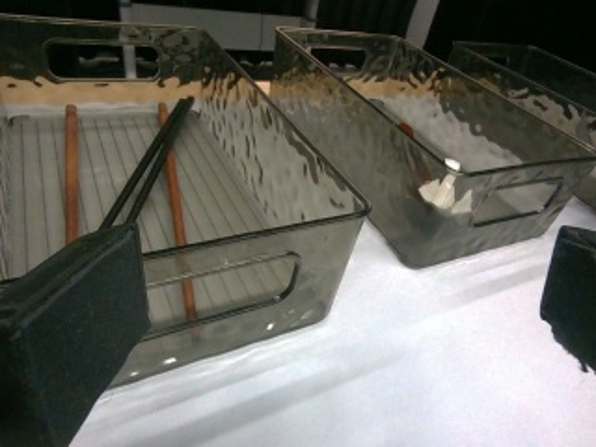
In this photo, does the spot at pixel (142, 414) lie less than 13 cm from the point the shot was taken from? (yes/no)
No.
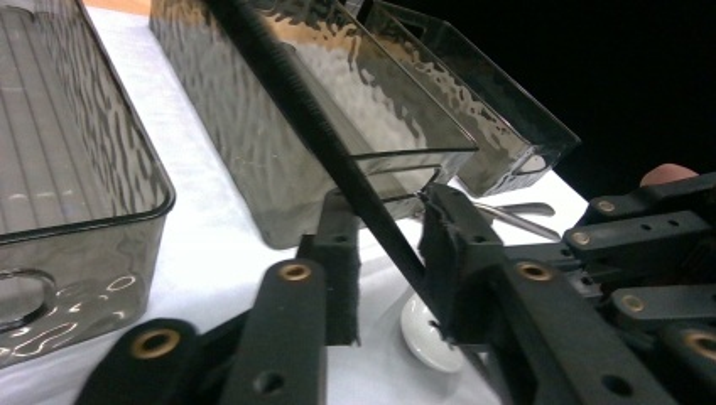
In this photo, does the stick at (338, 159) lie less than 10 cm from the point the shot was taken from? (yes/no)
Yes.
